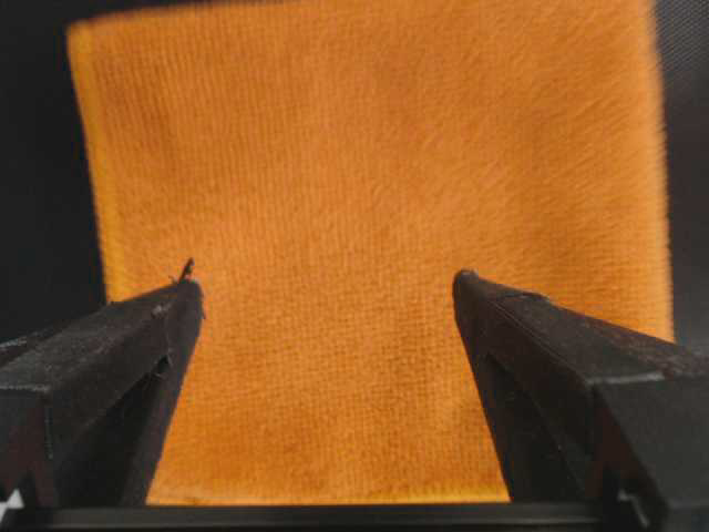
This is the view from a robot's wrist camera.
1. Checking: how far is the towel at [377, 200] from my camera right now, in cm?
19.8 cm
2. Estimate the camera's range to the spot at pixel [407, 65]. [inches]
7.6 in
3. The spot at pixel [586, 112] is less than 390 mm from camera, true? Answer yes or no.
yes
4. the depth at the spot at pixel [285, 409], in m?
0.205 m
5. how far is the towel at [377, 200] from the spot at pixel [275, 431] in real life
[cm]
7.4 cm
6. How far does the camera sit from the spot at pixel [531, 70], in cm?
19.2 cm
